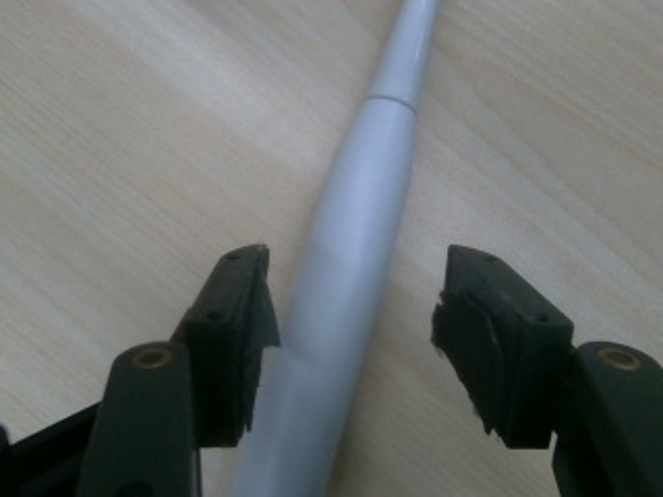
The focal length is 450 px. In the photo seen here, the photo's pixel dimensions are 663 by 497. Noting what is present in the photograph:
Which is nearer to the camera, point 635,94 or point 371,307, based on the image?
point 371,307

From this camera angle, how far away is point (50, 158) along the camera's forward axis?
0.142 meters

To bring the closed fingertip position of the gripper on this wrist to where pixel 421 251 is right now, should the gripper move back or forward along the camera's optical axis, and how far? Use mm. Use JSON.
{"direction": "forward", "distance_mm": 31}

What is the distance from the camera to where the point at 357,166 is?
13.6 cm

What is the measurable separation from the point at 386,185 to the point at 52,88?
0.375ft

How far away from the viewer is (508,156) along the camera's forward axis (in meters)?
0.147

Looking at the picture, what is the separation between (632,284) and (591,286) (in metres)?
0.013

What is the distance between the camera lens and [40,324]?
0.138m

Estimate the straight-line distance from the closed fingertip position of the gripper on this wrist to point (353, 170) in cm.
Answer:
3.8

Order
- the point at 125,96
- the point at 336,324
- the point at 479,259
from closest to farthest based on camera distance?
the point at 479,259, the point at 336,324, the point at 125,96

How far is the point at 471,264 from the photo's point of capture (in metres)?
0.091

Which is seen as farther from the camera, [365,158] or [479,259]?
[365,158]

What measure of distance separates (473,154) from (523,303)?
3.24 inches

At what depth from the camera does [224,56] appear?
14.7cm

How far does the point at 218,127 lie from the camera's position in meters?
0.145

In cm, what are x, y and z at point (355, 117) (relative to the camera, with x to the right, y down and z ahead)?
(0.8, -4.2, 14.5)

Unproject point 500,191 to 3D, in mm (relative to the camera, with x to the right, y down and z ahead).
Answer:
(54, -18, 146)

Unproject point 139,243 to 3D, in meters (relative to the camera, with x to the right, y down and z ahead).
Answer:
(-0.061, -0.002, 0.141)

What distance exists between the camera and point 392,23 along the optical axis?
151 mm

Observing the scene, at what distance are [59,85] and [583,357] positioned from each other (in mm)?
164

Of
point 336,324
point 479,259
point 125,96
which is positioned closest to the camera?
point 479,259

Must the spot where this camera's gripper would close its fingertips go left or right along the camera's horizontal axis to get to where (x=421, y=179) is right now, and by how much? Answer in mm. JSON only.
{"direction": "right", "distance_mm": 24}

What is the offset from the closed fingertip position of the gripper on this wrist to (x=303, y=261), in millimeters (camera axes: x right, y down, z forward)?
(-13, -2, 21)

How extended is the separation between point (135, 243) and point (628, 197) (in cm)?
15.9

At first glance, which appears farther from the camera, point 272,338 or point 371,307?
point 371,307

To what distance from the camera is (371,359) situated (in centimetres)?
14.0
